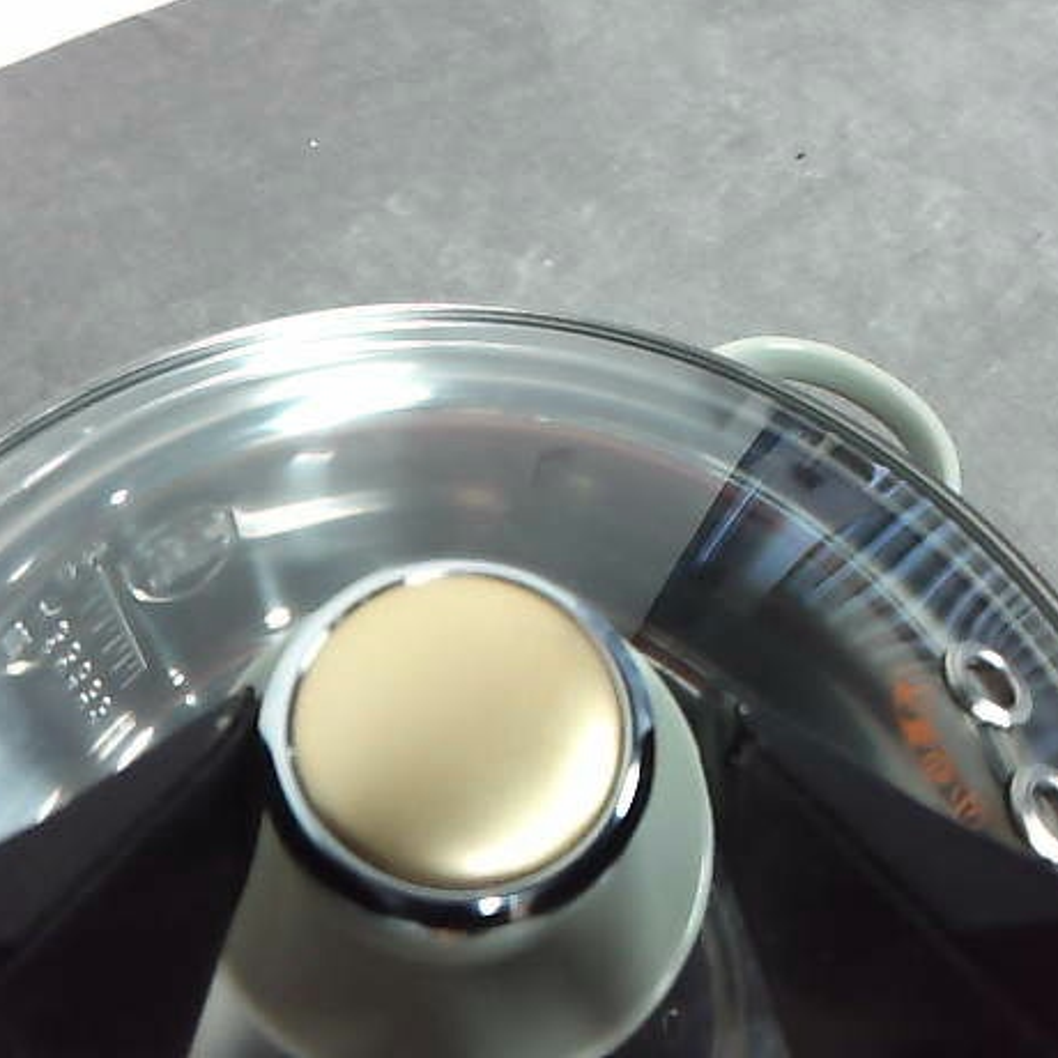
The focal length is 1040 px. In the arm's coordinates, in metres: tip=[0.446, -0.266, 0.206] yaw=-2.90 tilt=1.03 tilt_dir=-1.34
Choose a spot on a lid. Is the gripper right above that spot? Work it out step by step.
Lid: pixel (81, 596)
Going straight down, the gripper lands at: (483, 718)
Gap right in the image ≈ -0.080 m
Gap up in the image ≈ 0.056 m
Image right, in the arm's axes = (cos(yaw), sin(yaw)) = (cos(-2.90), sin(-2.90)) = (-0.971, -0.239)
Image up, in the arm's axes = (-sin(yaw), cos(yaw)) = (0.239, -0.971)
Move = gap right × image right + gap up × image up = -0.080 × (-0.971, -0.239) + 0.056 × (0.239, -0.971) = (0.091, -0.035) m
New position = tip + move = (0.446, -0.266) + (0.091, -0.035) = (0.537, -0.301) m
Length of the move = √(0.091² + (-0.035)²) = 0.097 m
Lined up (within 0.02 m)? 0.097 ≥ 0.02, so no
